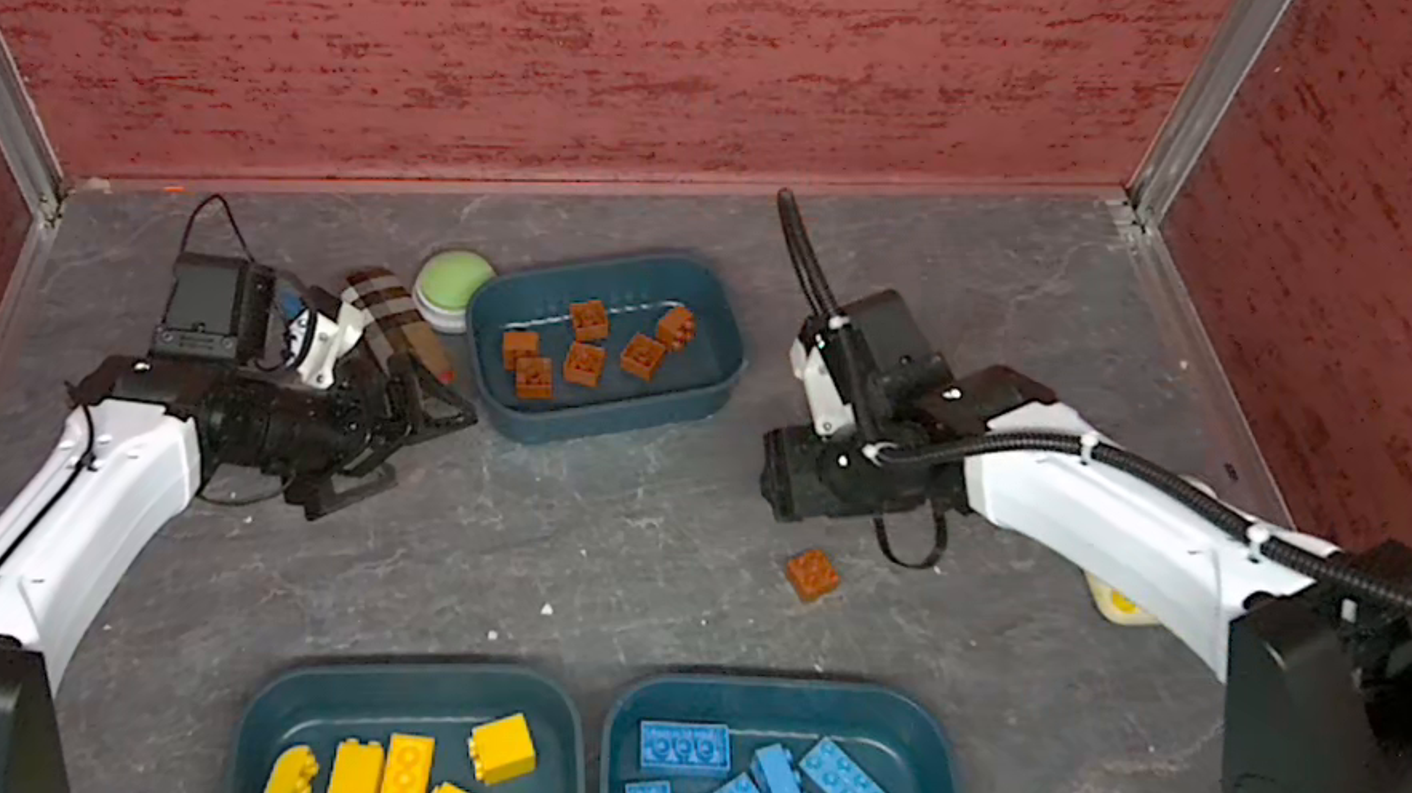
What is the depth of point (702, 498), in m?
1.013
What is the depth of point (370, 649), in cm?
91.7
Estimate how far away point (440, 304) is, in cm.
111.2
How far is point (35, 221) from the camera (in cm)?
128.0
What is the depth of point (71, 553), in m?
0.513
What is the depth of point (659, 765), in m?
0.845
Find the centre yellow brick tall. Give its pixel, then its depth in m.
(411, 757), 0.852 m
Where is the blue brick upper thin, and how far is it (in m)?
(691, 744), 0.849 m
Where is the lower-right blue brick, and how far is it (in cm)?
(830, 763), 85.3 cm
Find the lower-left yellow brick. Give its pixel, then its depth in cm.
(357, 774), 82.5 cm
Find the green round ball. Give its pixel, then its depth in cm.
(442, 288), 112.5 cm
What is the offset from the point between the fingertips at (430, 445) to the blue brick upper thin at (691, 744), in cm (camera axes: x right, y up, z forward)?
19.2, -21.8, -0.7
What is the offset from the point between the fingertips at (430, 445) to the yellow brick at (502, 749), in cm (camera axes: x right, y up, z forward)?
5.4, -22.0, -1.3
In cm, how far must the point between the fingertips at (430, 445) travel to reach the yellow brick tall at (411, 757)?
22.9
